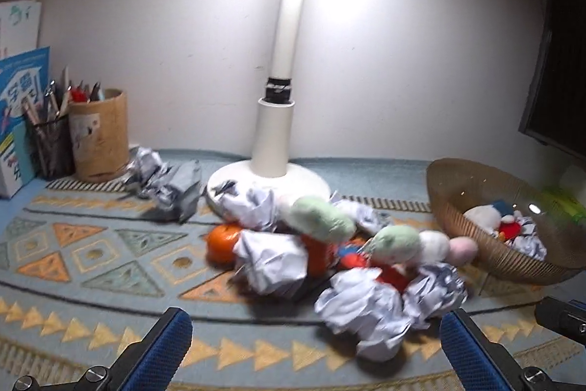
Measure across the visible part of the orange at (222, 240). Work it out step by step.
Real size ≈ 4.0 cm
Endpoints: (217, 265), (226, 223)
Size in pixels = √((226 − 217)² + (265 − 223)²) = 43 px
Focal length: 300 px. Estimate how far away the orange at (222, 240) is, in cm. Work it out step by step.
Distance from the camera = focal length × real size / size in pixels = 300 × 4.0 / 43 = 27.9 cm
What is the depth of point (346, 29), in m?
0.37
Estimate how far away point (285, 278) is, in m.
0.22
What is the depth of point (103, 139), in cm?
32.7
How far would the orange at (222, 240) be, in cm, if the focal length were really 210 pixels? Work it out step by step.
Distance from the camera = focal length × real size / size in pixels = 210 × 4.0 / 43 = 19.5 cm
